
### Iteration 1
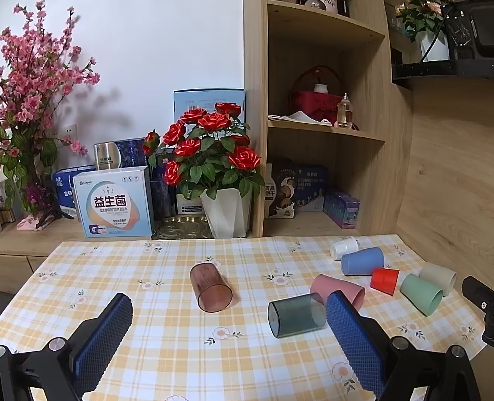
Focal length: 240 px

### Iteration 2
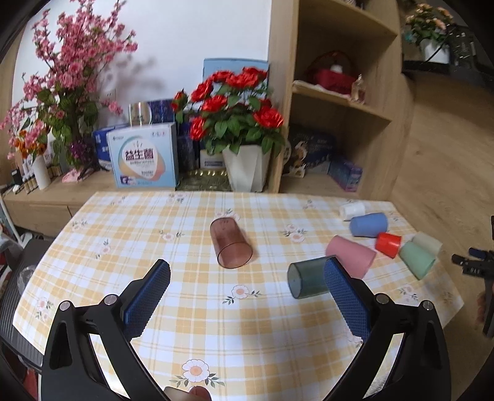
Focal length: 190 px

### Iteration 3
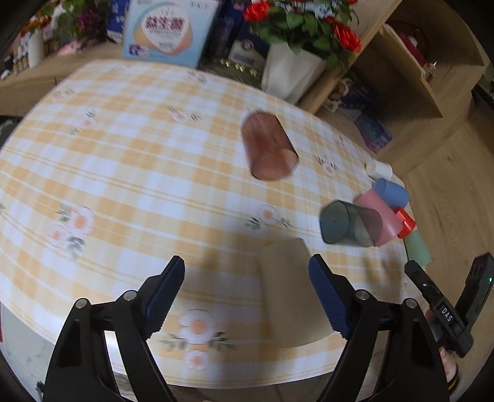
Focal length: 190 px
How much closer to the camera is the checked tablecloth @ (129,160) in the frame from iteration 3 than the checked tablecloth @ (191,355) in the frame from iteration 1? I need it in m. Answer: 0.115 m
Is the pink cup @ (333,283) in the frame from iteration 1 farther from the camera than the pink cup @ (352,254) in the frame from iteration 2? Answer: yes
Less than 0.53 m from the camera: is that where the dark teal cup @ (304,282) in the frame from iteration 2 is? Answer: yes
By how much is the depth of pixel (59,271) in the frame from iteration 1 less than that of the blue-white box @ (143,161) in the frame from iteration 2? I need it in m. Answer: 0.128 m
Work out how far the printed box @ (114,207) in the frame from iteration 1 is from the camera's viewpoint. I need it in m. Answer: 0.727 m
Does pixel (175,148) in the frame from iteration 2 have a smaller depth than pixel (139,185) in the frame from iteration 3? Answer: no
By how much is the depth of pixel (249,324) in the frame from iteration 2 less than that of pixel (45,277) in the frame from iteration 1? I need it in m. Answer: 0.191 m
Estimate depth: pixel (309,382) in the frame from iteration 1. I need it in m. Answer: 0.285 m
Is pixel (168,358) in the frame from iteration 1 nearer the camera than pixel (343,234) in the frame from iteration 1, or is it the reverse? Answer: pixel (168,358) in the frame from iteration 1
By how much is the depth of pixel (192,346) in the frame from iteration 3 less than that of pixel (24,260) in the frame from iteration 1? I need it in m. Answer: 0.464 m
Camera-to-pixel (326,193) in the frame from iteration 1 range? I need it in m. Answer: 1.014 m
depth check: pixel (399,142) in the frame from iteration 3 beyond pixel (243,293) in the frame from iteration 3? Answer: yes
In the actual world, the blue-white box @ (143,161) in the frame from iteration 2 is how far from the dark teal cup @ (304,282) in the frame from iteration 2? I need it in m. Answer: 0.647 m
